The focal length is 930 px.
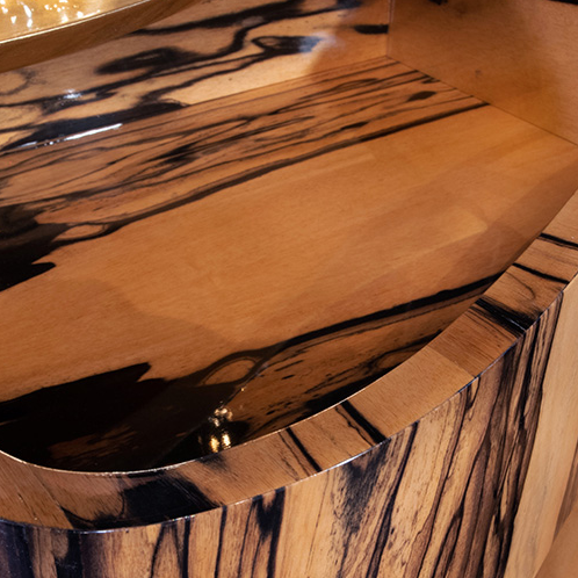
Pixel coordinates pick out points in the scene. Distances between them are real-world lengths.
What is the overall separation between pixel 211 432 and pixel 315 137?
0.24 meters

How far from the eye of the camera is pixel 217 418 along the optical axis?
32cm

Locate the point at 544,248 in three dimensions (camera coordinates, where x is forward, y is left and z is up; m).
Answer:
(0.28, -0.08, 0.01)

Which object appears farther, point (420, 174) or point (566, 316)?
point (420, 174)

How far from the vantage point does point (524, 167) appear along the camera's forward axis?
497 millimetres

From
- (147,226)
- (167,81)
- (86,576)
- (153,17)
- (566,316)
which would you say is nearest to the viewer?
(86,576)

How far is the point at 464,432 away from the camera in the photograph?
26 cm

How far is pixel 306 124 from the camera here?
52 cm

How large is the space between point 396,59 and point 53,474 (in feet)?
1.48

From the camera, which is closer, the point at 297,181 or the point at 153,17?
the point at 153,17

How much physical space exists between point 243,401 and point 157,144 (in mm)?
209

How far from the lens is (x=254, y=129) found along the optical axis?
51 cm

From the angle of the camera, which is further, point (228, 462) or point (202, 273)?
point (202, 273)

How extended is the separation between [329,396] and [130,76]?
0.25 meters

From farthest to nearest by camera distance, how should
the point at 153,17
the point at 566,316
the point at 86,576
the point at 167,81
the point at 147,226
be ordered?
the point at 167,81, the point at 147,226, the point at 153,17, the point at 566,316, the point at 86,576

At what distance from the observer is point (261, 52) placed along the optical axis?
1.79 ft

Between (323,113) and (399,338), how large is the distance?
0.21 metres

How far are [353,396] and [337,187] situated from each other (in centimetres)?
24

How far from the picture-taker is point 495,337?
26 centimetres

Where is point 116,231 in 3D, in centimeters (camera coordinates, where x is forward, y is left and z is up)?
(42, 8, 3)

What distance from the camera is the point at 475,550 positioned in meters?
0.30

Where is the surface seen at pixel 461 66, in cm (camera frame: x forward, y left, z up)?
(57, -10, 13)

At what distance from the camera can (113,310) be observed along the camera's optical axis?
1.22ft
